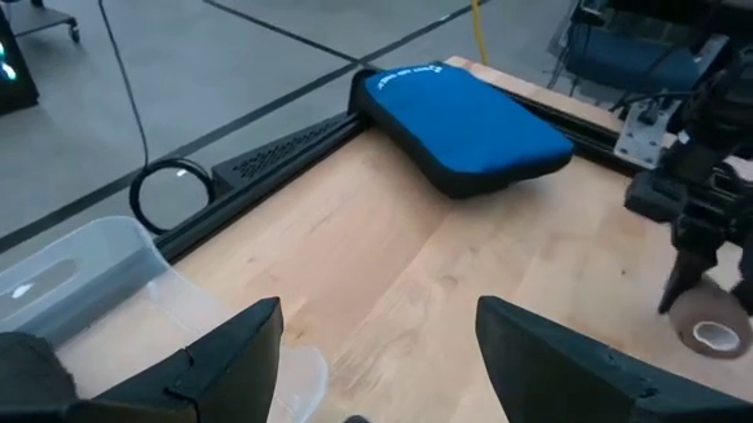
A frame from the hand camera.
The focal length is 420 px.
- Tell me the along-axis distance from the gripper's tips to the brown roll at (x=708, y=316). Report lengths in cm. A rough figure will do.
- 17 centimetres
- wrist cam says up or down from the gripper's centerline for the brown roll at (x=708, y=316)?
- down
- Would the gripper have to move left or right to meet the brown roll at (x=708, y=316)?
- right
